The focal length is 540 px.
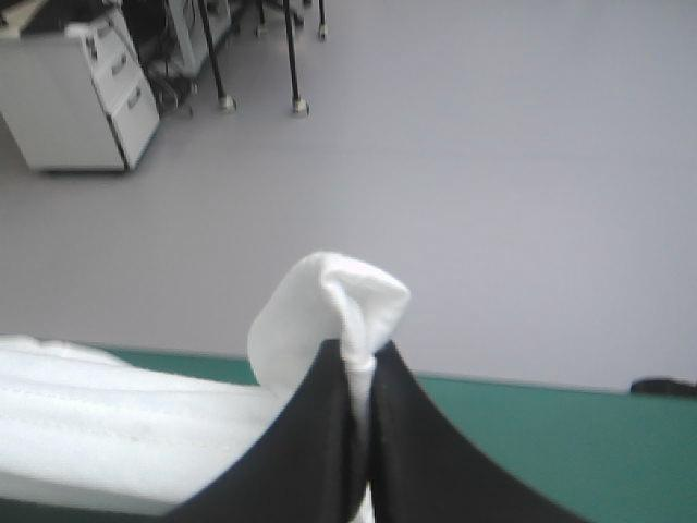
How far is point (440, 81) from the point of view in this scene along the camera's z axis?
2683 mm

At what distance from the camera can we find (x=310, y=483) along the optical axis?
0.221 feet

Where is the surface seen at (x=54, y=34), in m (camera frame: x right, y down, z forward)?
(-0.947, -0.655, 1.760)

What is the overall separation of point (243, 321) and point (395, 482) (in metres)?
1.508

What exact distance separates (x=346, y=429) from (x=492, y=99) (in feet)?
8.543

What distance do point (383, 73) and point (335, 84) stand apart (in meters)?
0.268

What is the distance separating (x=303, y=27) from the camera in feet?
10.875

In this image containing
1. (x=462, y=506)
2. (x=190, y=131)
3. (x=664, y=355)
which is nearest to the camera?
(x=462, y=506)

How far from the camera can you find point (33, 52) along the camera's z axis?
5.868ft

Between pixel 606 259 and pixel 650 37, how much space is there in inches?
77.34

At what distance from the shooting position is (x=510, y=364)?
1.403 m

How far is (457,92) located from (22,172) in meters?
1.916

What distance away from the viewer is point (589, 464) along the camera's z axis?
1.483ft

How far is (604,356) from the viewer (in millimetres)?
1420

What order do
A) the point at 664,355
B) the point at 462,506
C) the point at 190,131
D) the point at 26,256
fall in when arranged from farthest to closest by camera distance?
the point at 190,131 → the point at 26,256 → the point at 664,355 → the point at 462,506

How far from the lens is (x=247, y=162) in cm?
216.8

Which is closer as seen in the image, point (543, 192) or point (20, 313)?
point (20, 313)

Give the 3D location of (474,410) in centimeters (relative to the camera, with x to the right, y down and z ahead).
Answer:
(11.5, 15.8, 49.2)

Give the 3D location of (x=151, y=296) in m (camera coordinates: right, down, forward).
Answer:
(-0.585, 0.181, 1.617)

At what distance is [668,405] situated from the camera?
1.599 feet

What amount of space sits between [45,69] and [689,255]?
217.9 centimetres

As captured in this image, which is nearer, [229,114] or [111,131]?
[111,131]

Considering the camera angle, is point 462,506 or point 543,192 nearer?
point 462,506
